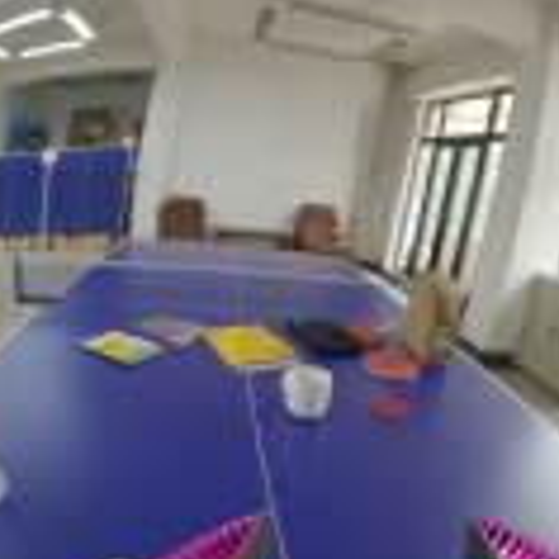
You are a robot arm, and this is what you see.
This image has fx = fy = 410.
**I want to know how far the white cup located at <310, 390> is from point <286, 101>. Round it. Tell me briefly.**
Approximately 635 cm.

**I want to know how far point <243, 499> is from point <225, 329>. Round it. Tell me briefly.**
Approximately 72 cm.

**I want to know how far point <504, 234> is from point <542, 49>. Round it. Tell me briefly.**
Approximately 189 cm.

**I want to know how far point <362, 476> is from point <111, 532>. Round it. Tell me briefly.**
Approximately 44 cm.

